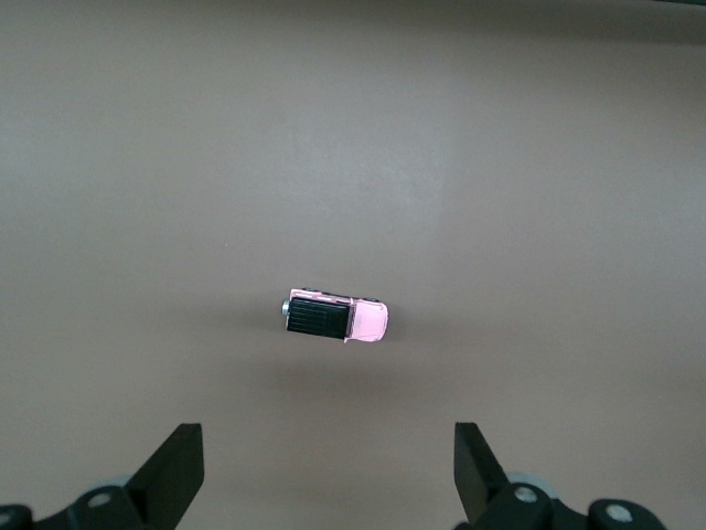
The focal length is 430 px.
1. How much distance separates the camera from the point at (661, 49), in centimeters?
53.6 centimeters
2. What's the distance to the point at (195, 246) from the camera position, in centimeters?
55.1 centimeters
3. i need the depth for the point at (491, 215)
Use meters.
0.552 meters
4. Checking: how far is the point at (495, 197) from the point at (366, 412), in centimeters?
33.1 centimeters
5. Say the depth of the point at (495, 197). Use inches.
21.6 inches
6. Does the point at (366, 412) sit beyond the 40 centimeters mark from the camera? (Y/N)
Y
